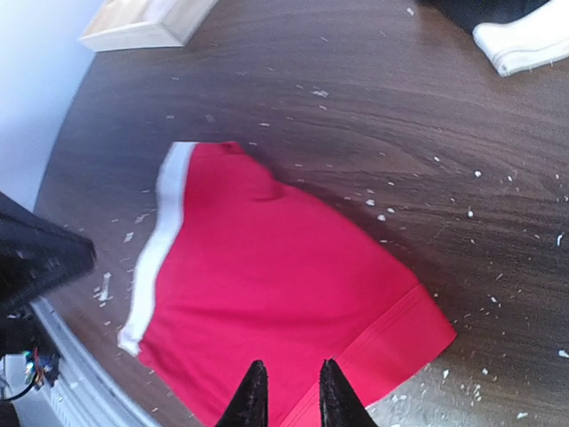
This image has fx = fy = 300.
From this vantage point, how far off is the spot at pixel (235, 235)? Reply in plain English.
The depth is 203mm.

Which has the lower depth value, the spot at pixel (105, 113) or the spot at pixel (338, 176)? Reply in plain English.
The spot at pixel (338, 176) is the nearer one.

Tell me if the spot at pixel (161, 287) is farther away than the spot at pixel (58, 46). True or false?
false

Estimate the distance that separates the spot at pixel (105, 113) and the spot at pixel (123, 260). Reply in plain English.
Looks like 234mm.

